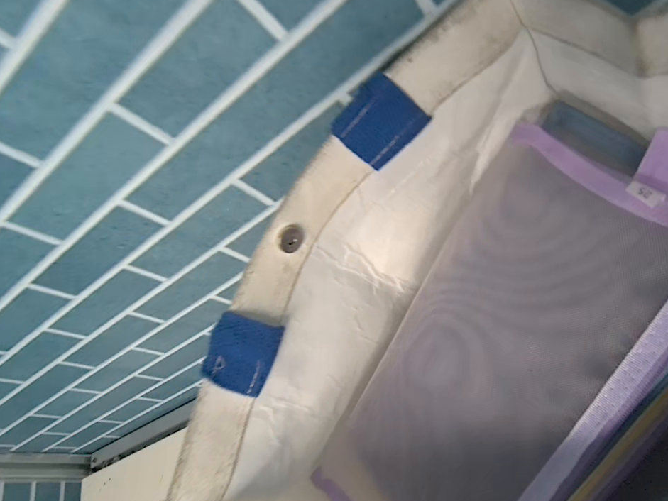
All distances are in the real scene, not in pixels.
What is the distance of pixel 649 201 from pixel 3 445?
0.77m

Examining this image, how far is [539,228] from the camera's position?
22.9cm

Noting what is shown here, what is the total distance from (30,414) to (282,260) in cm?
48.9

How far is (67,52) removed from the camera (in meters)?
0.24

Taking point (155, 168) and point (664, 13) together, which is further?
point (155, 168)

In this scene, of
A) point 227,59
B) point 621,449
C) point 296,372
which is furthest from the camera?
point 296,372

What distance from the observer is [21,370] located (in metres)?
0.48

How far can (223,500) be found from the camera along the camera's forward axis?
0.806 ft

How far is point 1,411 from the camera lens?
0.56 m

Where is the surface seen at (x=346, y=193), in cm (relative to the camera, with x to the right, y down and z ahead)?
(0.8, -2.8, 26.7)

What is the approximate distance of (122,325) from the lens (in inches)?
17.53

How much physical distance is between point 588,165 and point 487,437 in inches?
5.12

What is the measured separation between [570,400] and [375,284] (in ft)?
0.44

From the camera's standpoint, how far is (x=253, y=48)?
249 millimetres

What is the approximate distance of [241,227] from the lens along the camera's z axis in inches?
14.13

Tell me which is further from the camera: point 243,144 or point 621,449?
point 243,144

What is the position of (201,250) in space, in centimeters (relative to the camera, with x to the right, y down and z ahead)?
(-10.0, 0.2, 37.4)

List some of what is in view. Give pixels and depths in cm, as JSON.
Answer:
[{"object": "pencil pouch", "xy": [508, 333], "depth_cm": 23.2}]
